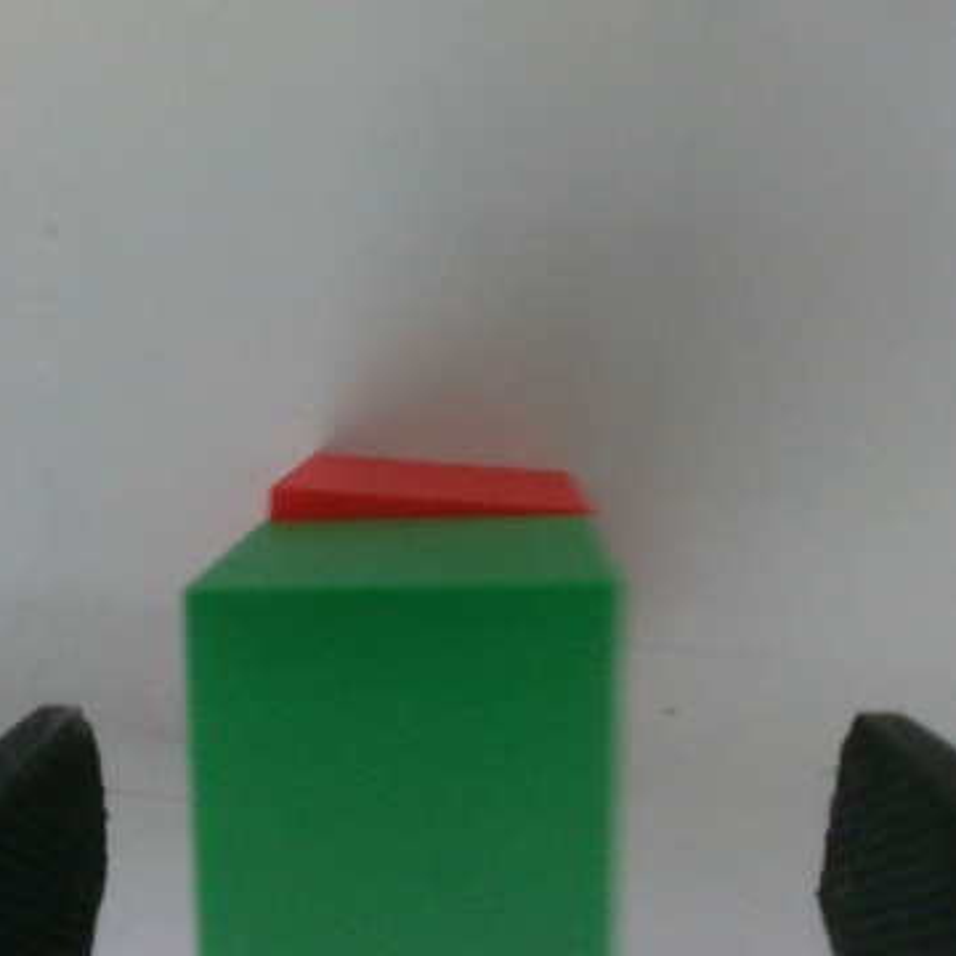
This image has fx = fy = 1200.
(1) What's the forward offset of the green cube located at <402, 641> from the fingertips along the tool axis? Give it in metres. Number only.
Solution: 0.019
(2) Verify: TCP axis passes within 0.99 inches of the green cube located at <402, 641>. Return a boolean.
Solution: True
